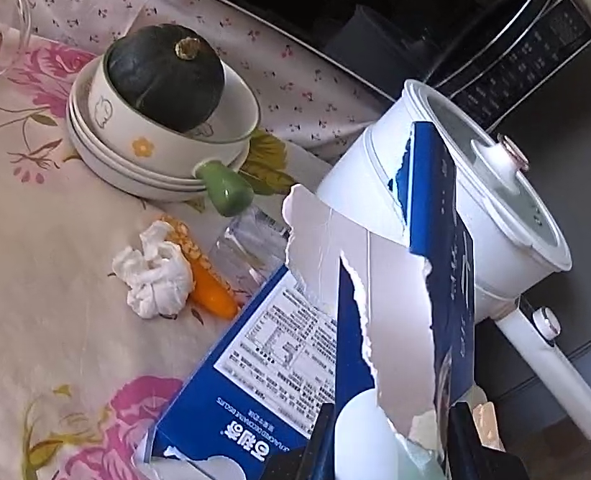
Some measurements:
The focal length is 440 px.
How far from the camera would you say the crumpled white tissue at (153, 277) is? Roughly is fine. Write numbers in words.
Twenty-eight centimetres
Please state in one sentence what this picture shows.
The picture shows a cluttered table with a flower-patterned cover, on which there are a torn blue carton, a white pot with a lid, stacked bowls, a crumpled tissue and some vegetable-like items.
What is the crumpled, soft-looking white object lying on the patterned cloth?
A crumpled tissue.
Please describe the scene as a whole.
A table covered with a pale cloth bearing pink flowers holds a number of household items. A dark green, round squash-like object rests in a white bowl on a stack of dishes, with a crumpled white tissue and an orange item nearby. On the right, a torn blue and white carton stands in front of a white pot with a transparent lid.
